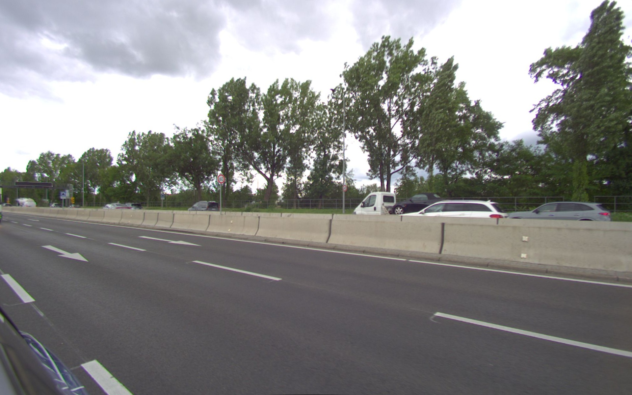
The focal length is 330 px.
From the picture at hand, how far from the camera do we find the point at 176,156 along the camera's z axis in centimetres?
4418

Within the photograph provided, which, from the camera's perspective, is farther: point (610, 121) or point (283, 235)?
point (610, 121)

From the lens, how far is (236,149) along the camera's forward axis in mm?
47845

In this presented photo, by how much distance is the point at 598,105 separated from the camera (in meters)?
19.6

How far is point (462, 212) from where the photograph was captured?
13505 mm

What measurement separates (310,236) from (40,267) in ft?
23.2

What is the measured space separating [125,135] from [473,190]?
234 feet

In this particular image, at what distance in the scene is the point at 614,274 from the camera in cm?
577

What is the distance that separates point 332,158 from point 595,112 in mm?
26455

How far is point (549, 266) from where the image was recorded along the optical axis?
6.43m

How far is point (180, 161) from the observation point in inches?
1744

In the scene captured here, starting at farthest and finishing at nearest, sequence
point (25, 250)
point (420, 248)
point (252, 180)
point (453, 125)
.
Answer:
point (252, 180) > point (453, 125) > point (25, 250) > point (420, 248)

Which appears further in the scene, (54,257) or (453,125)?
(453,125)

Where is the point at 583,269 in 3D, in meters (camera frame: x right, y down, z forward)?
(5.04, 1.32, 6.06)

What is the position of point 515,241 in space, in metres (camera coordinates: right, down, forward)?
(4.36, 0.94, 7.00)

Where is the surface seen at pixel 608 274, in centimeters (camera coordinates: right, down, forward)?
(518, 132, 572)

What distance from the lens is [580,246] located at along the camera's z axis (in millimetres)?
6352

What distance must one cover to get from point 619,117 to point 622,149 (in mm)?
6161

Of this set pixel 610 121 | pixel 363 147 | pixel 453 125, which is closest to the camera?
pixel 610 121

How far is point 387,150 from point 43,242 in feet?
97.8

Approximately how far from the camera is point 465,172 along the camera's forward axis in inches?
1246

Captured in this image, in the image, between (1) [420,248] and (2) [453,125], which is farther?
(2) [453,125]

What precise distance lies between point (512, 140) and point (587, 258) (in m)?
30.1
